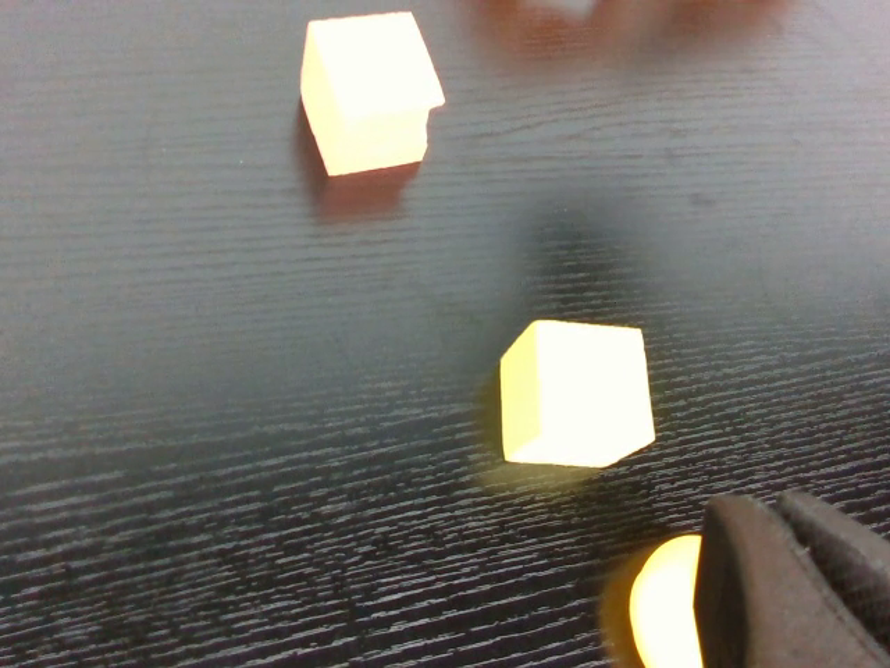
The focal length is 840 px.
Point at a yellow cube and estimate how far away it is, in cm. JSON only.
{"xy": [576, 407], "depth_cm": 25.3}
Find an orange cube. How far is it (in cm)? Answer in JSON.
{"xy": [369, 82], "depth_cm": 28.2}
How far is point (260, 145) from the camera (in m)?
0.31
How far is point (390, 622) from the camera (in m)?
0.25
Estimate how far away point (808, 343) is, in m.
0.33
